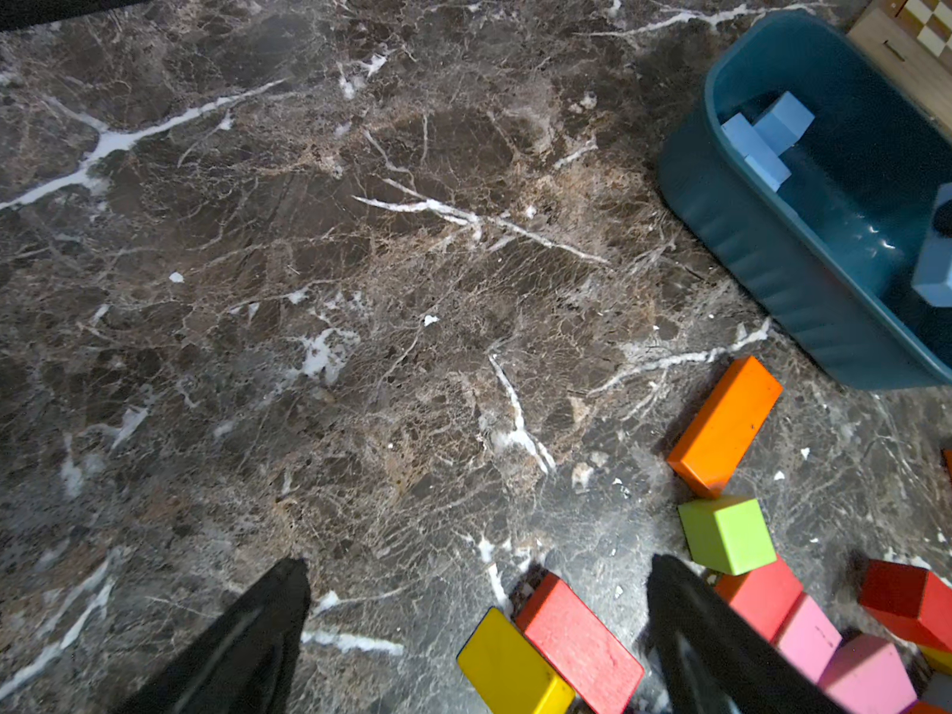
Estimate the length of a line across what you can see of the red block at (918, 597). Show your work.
True size ≈ 4.1 cm
Edge pixels: (906, 639), (927, 569)
Apparent size = √((927 - 906)² + (639 - 569)²) = 73 px
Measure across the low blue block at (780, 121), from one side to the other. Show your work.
True size ≈ 3.1 cm
Edge pixels: (768, 109), (799, 138)
Apparent size = √((799 - 768)² + (138 - 109)²) = 42 px
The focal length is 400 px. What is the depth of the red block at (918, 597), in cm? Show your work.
Depth = focal length × true size / apparent size = 400 × 4.1 / 73 = 22.5 cm
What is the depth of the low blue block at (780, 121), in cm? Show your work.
Depth = focal length × true size / apparent size = 400 × 3.1 / 42 = 29.5 cm
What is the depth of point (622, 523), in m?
0.228
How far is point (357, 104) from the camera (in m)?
0.262
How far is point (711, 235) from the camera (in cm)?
27.3
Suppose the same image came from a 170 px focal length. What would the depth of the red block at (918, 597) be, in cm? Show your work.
Depth = focal length × true size / apparent size = 170 × 4.1 / 73 = 9.5 cm
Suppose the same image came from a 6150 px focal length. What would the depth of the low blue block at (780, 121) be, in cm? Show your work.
Depth = focal length × true size / apparent size = 6150 × 3.1 / 42 = 453.9 cm
